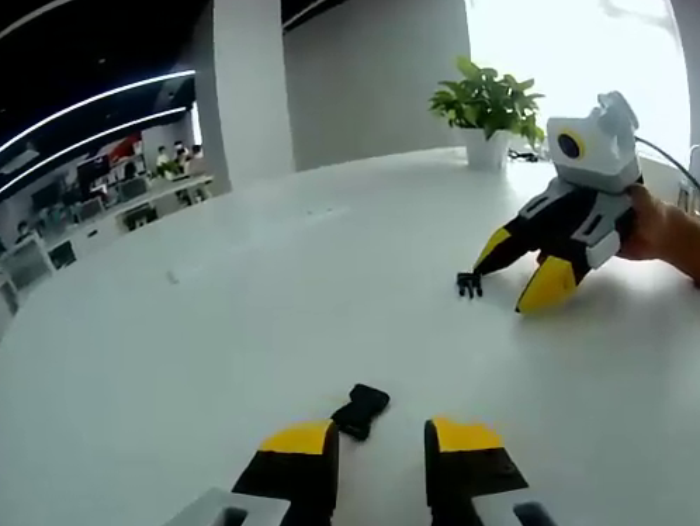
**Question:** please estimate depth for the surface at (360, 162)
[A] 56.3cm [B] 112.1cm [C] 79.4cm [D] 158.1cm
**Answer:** [B] 112.1cm

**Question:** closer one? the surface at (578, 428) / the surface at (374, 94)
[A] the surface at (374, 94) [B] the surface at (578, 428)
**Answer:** [B] the surface at (578, 428)

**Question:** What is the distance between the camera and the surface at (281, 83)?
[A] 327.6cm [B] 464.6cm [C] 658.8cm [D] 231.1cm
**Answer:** [D] 231.1cm

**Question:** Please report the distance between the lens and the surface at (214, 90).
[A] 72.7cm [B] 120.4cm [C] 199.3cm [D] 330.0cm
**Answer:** [C] 199.3cm

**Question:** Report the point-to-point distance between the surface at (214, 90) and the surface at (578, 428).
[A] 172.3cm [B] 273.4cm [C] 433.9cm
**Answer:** [B] 273.4cm

